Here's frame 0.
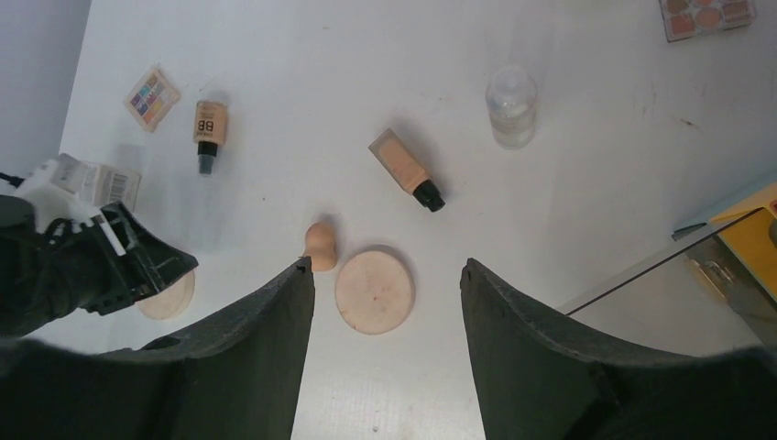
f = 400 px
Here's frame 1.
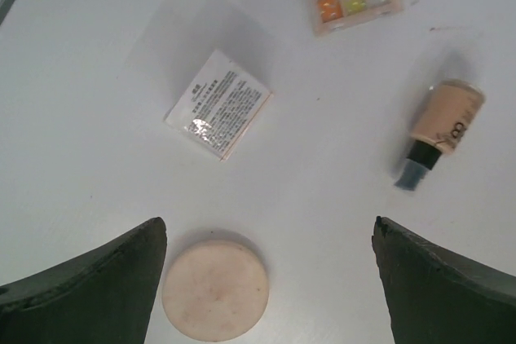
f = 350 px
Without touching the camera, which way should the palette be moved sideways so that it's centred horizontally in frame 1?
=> left
